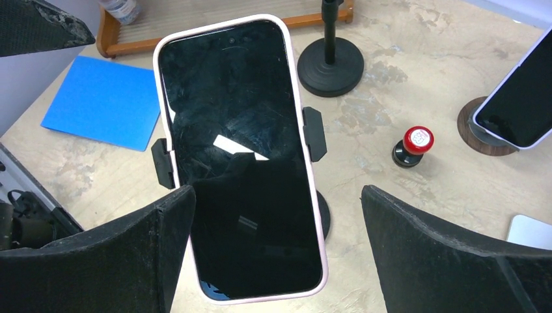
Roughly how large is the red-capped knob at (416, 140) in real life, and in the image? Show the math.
Real size ≈ 3.6 cm
Edges: (403, 140), (433, 140)
Apparent size = 433 - 403 = 30 px
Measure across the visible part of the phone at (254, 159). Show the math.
Real size ≈ 7.2 cm
Edges: (173, 173), (307, 151)
Apparent size = √((307 - 173)² + (173 - 151)²) = 136 px
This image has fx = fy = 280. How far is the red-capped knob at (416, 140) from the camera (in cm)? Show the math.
Depth = focal length · real size / apparent size = 280 · 3.6 / 30 = 33.6 cm
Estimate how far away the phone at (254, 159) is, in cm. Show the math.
Depth = focal length · real size / apparent size = 280 · 7.2 / 136 = 14.8 cm
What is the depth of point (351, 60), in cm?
46.8
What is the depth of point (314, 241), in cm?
14.8
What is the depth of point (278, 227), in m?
0.149
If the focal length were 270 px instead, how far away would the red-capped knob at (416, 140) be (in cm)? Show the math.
Depth = focal length · real size / apparent size = 270 · 3.6 / 30 = 32.4 cm
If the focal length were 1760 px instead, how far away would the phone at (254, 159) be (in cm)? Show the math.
Depth = focal length · real size / apparent size = 1760 · 7.2 / 136 = 93.2 cm
